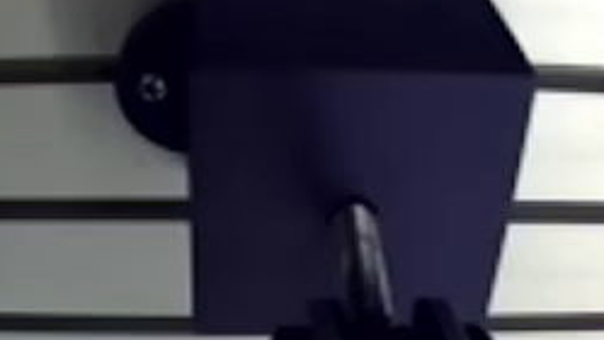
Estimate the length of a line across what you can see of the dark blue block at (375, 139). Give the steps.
Actual size ≈ 7.4 cm
Opposite edges: (187, 142), (524, 137)
Size in the image = √((524 - 187)² + (142 - 137)²) = 337 px
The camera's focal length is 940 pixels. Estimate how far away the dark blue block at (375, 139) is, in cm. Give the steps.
Distance = focal length · actual size / size in the image = 940 · 7.4 / 337 = 20.6 cm
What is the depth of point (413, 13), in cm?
21.0
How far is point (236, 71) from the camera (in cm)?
18.9
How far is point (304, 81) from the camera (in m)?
0.19
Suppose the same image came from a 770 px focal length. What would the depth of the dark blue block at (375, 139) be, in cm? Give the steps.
Distance = focal length · actual size / size in the image = 770 · 7.4 / 337 = 16.9 cm
